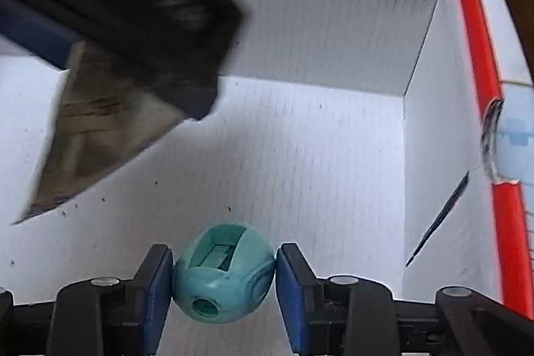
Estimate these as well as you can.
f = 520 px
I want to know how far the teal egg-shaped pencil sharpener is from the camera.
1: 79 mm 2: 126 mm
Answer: 2
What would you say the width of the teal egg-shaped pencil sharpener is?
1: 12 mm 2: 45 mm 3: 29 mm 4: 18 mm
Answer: 3
